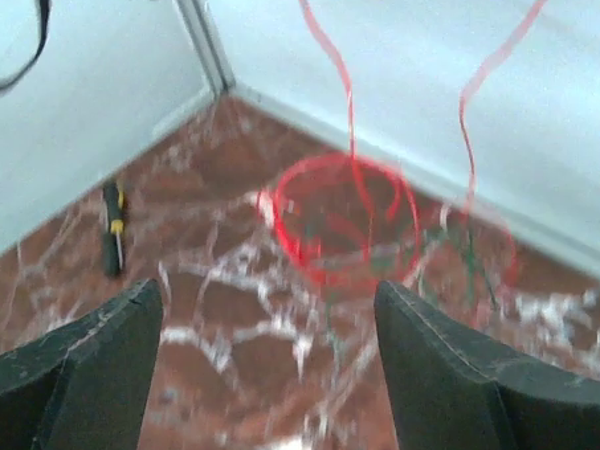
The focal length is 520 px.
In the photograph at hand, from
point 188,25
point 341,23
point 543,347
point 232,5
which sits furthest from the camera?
point 188,25

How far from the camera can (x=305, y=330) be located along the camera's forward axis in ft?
1.621

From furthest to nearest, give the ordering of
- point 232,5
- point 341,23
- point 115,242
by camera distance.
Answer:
point 232,5 → point 115,242 → point 341,23

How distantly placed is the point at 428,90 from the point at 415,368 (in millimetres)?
469

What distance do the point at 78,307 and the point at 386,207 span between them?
362 mm

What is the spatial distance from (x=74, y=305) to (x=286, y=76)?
39.8 cm

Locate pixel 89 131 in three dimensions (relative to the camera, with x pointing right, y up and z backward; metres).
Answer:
(-0.305, 0.135, -0.734)

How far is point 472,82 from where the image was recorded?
464 mm

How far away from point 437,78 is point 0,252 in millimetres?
590

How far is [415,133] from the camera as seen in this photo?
1.892 ft

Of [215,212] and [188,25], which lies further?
[188,25]

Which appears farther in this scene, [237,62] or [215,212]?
[237,62]

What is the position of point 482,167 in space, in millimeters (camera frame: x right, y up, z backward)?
(183, 58, -531)

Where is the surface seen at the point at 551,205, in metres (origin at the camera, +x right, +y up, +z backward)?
(0.234, 0.018, -0.496)

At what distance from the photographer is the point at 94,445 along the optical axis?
0.298 feet

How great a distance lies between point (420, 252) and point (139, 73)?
1.597 ft

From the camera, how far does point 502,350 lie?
3.55 inches

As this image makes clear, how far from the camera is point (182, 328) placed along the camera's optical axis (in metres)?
0.525

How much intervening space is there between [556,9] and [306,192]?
1.055 feet

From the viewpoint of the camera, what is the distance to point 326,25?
56.3 centimetres

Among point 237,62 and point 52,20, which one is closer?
point 52,20

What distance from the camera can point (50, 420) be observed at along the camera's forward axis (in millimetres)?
74

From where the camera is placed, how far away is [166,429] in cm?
45.7
